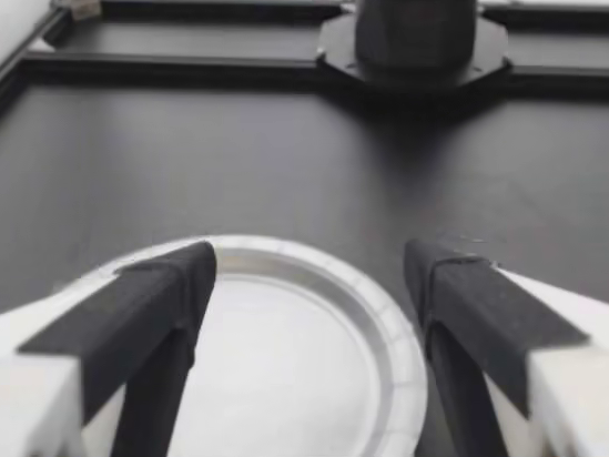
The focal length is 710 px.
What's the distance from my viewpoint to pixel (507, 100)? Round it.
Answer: 68 cm.
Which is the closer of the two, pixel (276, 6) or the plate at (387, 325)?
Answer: The plate at (387, 325).
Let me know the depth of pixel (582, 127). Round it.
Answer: 64 cm.
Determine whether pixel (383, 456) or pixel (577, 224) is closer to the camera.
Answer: Pixel (383, 456).
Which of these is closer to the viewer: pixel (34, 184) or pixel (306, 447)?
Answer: Pixel (306, 447).
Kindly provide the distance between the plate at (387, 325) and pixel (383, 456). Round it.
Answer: 9 cm.
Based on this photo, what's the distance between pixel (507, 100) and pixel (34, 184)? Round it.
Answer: 44 cm.
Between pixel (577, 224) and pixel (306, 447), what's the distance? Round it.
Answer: 28 cm.
